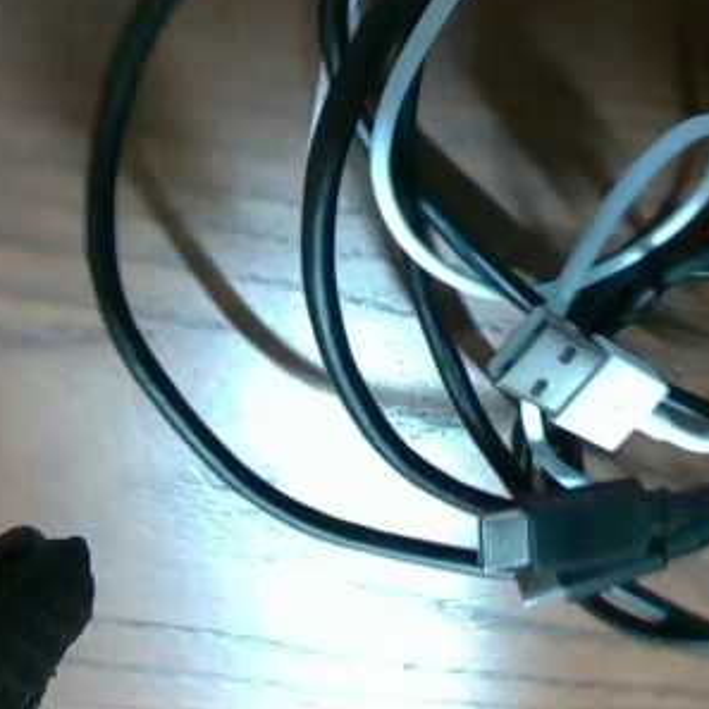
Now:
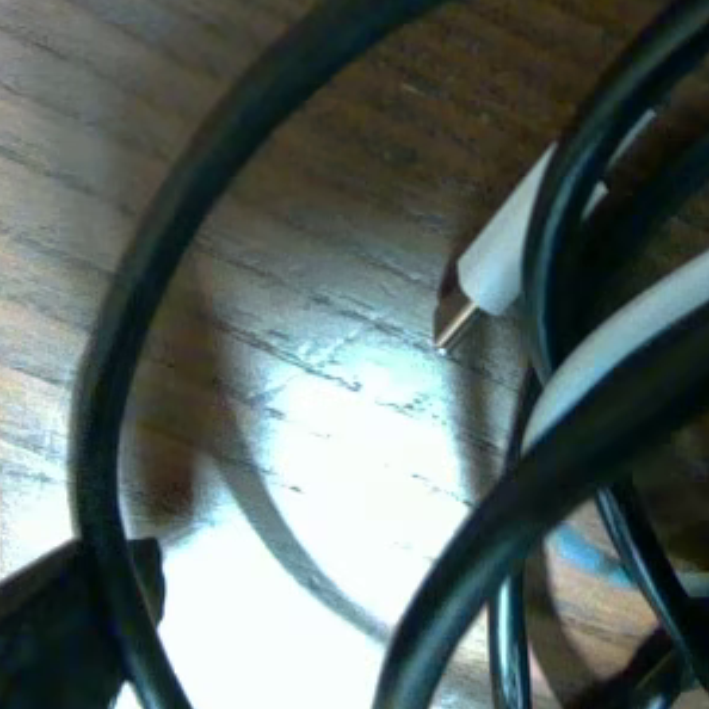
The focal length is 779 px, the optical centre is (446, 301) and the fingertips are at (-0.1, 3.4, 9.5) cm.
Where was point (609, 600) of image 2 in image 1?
[498, 302]
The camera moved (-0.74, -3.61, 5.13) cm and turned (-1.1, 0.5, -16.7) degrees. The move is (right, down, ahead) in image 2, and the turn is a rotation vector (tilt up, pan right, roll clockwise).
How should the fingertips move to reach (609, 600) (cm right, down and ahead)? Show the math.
In image 1: (498, 302)
Lens distortion: small
Without the rotation = (498, 302) rotated by (1.1, -0.5, 16.7) degrees = (491, 301)
Parallax in y = 301 − 600 = -299 px
Pixels from centre = 301 − 301 = 0 px
Depth = (focal length × move down − pixels from centre × move ahead) / parallax = (779 × (-3.61) − 0 × 5.13) / (-299) = (-2812.19 − 0) / (-299) = -2812.19 / (-299) = 9.4 cm
Right of the camera = (x − centre x) × depth / focal length = (609 − 446) × 9.4 / 779 = 2.0 cm
Down from the camera = (y − centre y) × depth / focal length = (600 − 301) × 9.4 / 779 = 3.6 cm
From the fingertips = (right, down, depth) − fingertips = (2.0, 3.6, 9.4) − (-0.1, 3.4, 9.5) = (2.1, 0.2, -0.1) cm
Between the fingers? maybe
